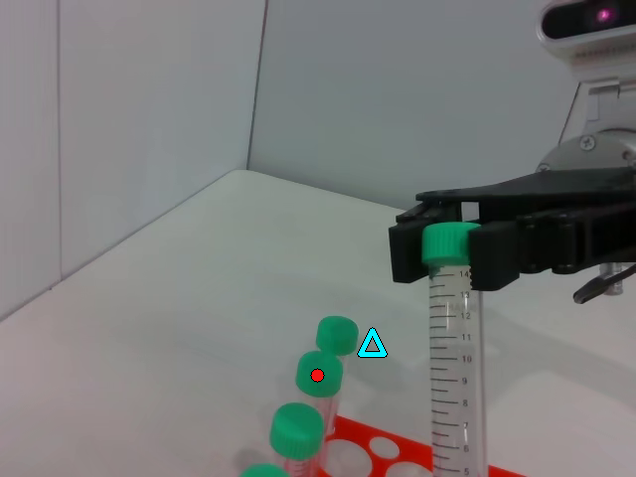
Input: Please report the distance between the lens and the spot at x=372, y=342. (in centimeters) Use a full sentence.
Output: From the viewpoint of this photo, the spot at x=372, y=342 is 51.3 cm away.
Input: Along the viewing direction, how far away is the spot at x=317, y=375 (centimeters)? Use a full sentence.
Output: The z-distance from the camera to the spot at x=317, y=375 is 27.1 cm.
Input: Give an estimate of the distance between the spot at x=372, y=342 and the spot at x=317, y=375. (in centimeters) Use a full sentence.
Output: The actual distance between the spot at x=372, y=342 and the spot at x=317, y=375 is close to 24.8 cm.
